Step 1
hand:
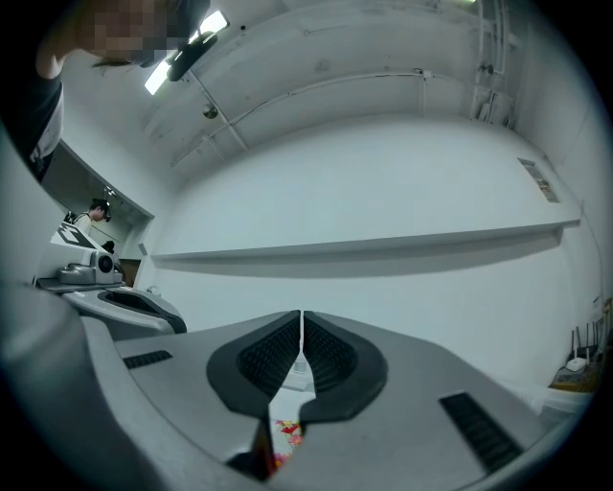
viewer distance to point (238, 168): 1619mm
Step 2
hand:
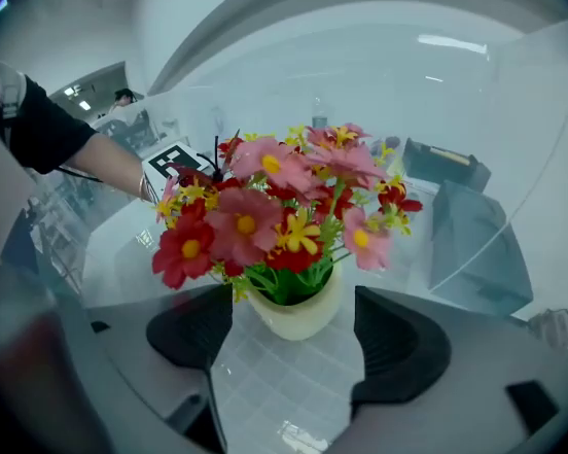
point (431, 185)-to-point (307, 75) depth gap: 172mm
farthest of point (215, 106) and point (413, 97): Point (215, 106)
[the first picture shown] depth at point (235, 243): 1009mm
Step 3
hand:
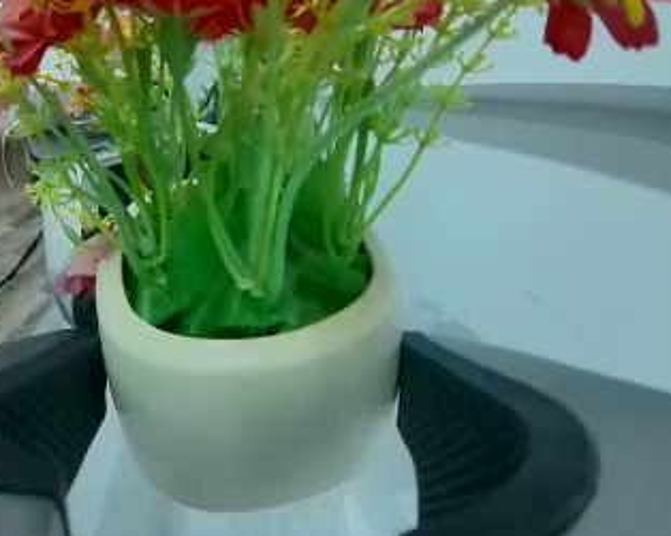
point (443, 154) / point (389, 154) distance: 396mm
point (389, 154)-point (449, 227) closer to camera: Point (449, 227)
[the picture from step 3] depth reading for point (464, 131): 1142mm
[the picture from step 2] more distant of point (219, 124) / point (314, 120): Point (219, 124)
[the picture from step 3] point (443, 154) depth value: 1245mm
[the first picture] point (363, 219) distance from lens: 757mm
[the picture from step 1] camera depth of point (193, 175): 2251mm
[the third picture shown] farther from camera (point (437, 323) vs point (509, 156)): Point (437, 323)
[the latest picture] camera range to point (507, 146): 963mm
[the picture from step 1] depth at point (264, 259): 1045mm
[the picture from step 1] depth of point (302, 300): 824mm
